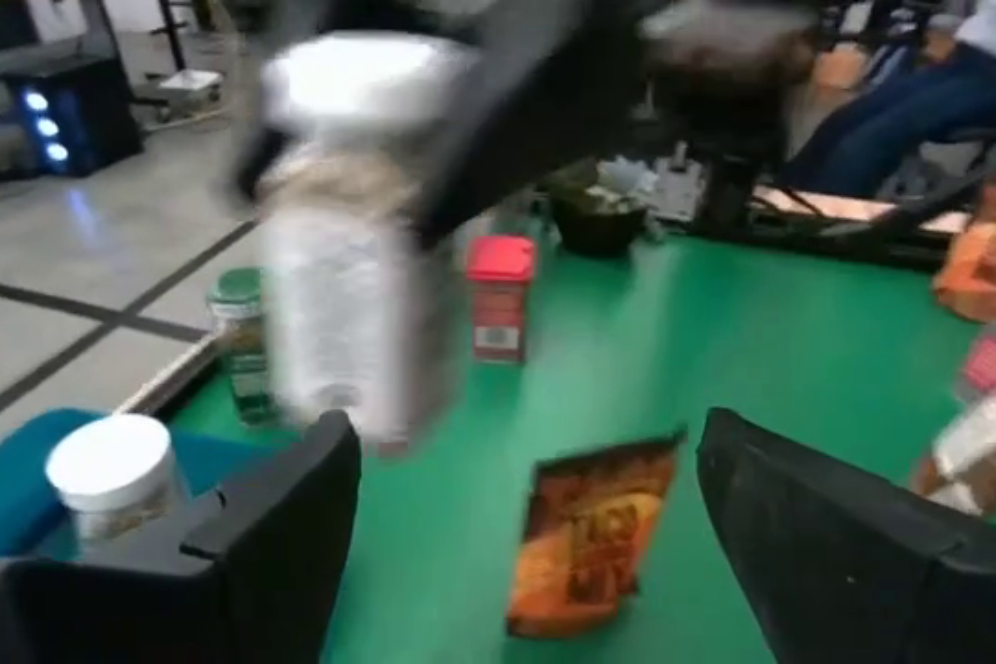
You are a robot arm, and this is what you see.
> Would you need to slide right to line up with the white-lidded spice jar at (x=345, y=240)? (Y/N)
N
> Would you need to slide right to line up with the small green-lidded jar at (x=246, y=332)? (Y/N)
N
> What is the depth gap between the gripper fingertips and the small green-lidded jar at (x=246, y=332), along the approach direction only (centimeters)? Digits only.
25.6
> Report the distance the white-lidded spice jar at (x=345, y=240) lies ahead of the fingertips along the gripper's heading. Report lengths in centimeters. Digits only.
4.2
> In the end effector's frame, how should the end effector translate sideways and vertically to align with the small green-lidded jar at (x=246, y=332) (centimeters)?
left 15.3; down 6.9
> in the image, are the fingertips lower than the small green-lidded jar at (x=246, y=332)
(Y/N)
Y
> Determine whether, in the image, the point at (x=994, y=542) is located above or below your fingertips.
below
